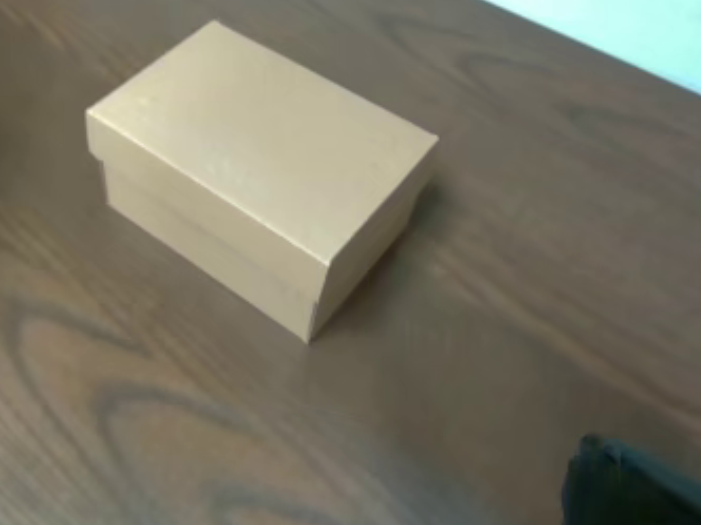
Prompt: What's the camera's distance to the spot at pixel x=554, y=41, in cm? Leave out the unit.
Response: 71.5

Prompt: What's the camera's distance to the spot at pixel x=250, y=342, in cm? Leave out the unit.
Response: 46.8

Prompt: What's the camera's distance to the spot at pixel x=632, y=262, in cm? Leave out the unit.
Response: 56.2

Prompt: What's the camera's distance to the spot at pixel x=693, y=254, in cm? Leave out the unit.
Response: 57.5

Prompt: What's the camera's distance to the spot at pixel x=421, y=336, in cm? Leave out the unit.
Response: 49.4

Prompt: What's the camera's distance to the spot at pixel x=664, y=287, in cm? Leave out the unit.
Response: 55.3

